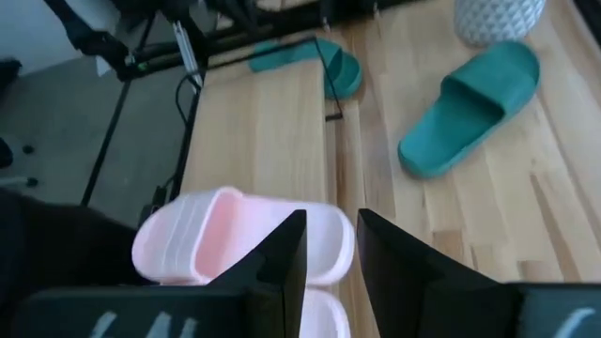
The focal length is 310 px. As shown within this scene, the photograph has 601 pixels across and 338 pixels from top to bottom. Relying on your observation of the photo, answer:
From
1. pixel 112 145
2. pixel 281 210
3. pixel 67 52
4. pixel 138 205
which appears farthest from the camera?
pixel 67 52

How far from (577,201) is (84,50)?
1.00m

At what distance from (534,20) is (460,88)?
19.1 cm

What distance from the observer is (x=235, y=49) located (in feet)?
2.44

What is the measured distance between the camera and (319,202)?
1.108 feet

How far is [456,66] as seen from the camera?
20.99 inches

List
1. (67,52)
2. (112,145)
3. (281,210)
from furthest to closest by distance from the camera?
(67,52) → (112,145) → (281,210)

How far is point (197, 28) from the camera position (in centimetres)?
71.9

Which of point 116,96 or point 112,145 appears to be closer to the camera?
point 112,145

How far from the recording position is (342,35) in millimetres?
660

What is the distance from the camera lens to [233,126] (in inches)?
17.14

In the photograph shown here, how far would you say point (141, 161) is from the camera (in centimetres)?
199.7

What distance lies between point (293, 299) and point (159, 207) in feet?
1.81

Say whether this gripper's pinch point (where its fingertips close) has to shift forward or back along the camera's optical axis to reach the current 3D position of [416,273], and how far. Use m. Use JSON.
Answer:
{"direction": "back", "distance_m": 0.047}

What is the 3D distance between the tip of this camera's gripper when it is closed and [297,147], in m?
0.28

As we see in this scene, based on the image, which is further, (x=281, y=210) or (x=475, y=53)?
(x=475, y=53)

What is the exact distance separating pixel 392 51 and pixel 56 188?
2556mm

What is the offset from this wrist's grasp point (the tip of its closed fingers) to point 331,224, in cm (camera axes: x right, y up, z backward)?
(1.6, -3.4, -17.9)

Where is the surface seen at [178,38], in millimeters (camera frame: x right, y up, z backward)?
(-288, 300, -698)

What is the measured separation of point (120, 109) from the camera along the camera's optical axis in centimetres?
235.3

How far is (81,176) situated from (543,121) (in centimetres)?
258.7

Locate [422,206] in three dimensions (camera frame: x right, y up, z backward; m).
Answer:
(0.173, -0.054, -0.446)

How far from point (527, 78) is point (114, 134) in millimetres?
2503

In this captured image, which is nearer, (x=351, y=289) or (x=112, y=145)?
(x=351, y=289)

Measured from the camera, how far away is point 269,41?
71.7 centimetres

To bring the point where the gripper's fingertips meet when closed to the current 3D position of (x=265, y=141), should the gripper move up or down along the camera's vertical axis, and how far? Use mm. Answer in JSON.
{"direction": "up", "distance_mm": 55}

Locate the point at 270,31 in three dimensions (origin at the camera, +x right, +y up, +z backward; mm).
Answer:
(-76, 321, -708)
